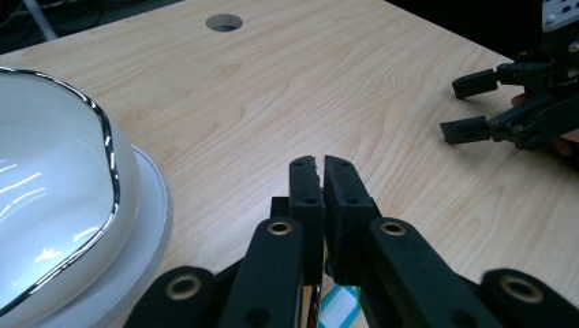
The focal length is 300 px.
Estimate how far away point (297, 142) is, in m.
0.281
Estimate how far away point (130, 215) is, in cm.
16.2
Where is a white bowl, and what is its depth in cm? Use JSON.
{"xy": [68, 168], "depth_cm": 19.2}
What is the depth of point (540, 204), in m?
0.262
